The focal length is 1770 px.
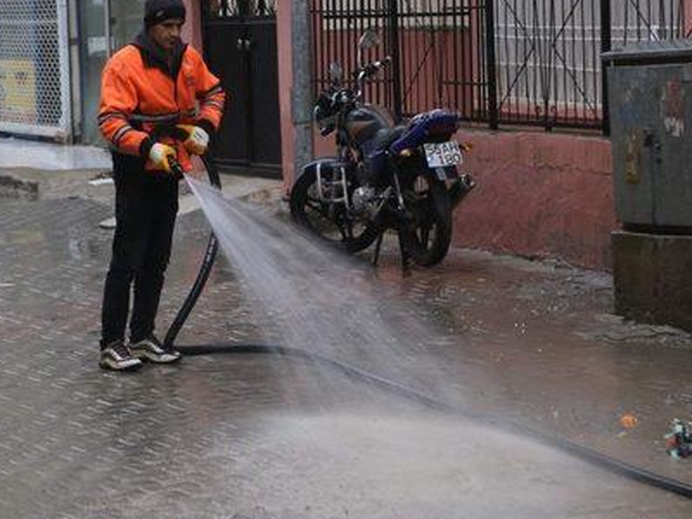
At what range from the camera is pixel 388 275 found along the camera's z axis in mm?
10939

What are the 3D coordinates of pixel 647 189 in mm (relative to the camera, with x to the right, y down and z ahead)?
(1508, -350, 8896)

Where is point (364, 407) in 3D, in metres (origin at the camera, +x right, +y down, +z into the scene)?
(0.08, 0.63, 7.56)

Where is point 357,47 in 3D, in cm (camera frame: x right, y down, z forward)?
(8, -158, 1318)

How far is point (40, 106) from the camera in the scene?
19.6m

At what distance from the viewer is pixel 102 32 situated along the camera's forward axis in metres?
18.6

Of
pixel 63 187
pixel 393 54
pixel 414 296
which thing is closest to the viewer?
pixel 414 296

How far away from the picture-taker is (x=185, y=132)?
8265 mm

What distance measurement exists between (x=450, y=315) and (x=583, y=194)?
145cm

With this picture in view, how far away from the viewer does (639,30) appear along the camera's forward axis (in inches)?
424

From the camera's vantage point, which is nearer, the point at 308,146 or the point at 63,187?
the point at 308,146

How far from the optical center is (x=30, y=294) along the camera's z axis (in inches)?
421

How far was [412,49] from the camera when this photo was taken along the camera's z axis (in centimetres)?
1279

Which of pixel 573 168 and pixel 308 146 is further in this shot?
pixel 308 146

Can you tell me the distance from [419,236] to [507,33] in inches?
72.5

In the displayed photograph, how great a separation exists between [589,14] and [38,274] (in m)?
3.94

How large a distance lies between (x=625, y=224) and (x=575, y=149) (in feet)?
5.20

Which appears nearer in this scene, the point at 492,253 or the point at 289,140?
the point at 492,253

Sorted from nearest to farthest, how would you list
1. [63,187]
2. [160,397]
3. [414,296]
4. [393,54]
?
1. [160,397]
2. [414,296]
3. [393,54]
4. [63,187]

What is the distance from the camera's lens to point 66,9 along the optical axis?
18832 millimetres

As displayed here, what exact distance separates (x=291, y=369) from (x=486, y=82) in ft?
13.0

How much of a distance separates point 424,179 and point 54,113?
9.30 meters

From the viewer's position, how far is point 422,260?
1102 cm
